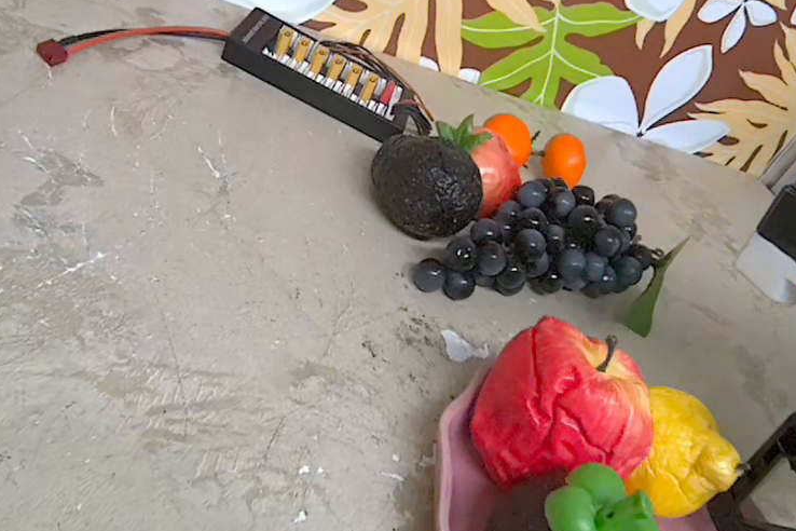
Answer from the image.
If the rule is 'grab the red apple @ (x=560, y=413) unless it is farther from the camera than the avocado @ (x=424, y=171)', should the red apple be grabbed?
yes

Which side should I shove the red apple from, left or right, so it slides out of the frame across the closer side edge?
left

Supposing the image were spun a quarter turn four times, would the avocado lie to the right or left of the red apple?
left

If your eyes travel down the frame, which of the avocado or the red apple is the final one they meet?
the red apple

